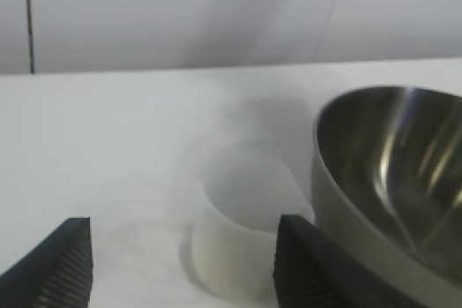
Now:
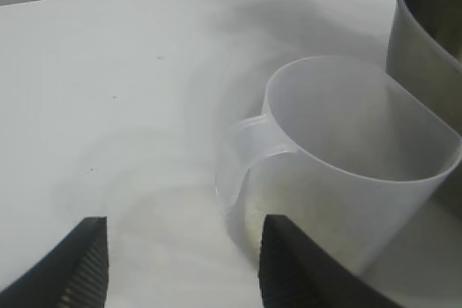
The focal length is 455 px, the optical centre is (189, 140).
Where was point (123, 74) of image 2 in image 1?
[139, 136]
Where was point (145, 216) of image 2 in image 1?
[126, 236]
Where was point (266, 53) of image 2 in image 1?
[250, 136]
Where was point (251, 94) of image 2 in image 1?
[227, 165]
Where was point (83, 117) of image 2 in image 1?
[103, 163]
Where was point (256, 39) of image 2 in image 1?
[246, 124]
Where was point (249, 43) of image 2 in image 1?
[239, 126]
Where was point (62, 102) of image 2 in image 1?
[91, 150]
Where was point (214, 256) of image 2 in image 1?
[164, 269]
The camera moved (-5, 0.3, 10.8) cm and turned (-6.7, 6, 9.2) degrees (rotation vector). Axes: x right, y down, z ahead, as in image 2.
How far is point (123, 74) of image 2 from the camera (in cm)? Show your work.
Match in image 1: (139, 136)
Lens distortion: small
With the camera's turn undone = (139, 136) rotated by (6.7, -6, -9.2) degrees = (85, 94)
Shift in x = 85 - 123 = -38 px
Pixels from centre = 85 - 189 = -104 px
Depth = (focal length × move right - pixels from centre × move ahead) / shift = (455 × (-5) - (-104) × 10.8) / (-38) = (-2275 - (-1123.2)) / (-38) = -1151.8 / (-38) = 30.3 cm
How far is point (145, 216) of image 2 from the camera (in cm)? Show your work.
Match in image 1: (126, 236)
Lens distortion: small
With the camera's turn undone = (126, 236) rotated by (6.7, -6, -9.2) degrees = (90, 196)
Shift in x = 90 - 145 = -55 px
Pixels from centre = 90 - 189 = -99 px
Depth = (focal length × move right - pixels from centre × move ahead) / shift = (455 × (-5) - (-99) × 10.8) / (-55) = (-2275 - (-1069.2)) / (-55) = -1205.8 / (-55) = 21.9 cm
